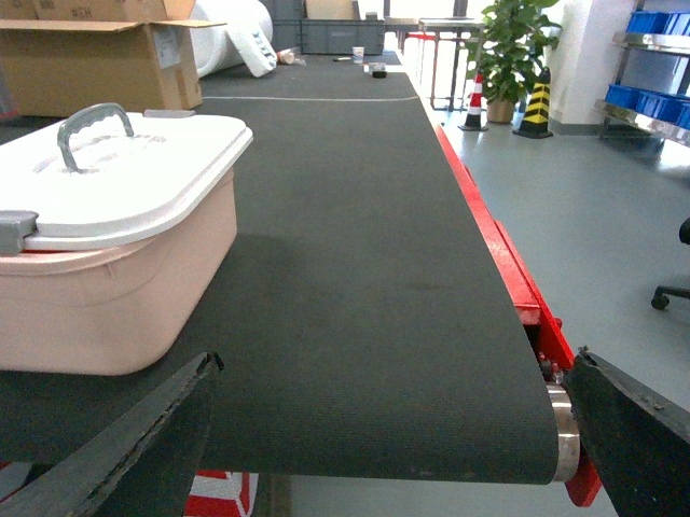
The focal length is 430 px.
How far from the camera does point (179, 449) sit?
85mm

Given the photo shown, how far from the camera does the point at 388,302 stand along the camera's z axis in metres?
0.492

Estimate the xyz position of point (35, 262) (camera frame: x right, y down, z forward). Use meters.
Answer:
(-0.210, -0.004, 0.285)

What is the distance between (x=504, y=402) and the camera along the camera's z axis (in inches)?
14.73

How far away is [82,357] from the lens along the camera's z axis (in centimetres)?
35.6

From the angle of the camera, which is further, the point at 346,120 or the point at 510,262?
the point at 346,120

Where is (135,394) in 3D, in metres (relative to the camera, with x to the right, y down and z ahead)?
(-0.191, 0.112, 0.378)

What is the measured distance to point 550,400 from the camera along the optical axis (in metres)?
0.374

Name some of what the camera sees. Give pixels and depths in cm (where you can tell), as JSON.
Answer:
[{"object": "metal roller", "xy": [561, 432]}, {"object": "box", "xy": [109, 303], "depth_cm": 32.6}]

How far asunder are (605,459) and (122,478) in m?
0.090

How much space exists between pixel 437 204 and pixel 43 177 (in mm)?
556

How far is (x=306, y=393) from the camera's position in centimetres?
38.4

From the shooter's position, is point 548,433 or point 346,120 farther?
point 346,120

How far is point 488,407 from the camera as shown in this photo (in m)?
0.371

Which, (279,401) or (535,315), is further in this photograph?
(535,315)

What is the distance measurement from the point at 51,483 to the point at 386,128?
1.186 metres

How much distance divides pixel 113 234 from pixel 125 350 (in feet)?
0.371

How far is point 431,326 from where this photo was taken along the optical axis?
456 millimetres
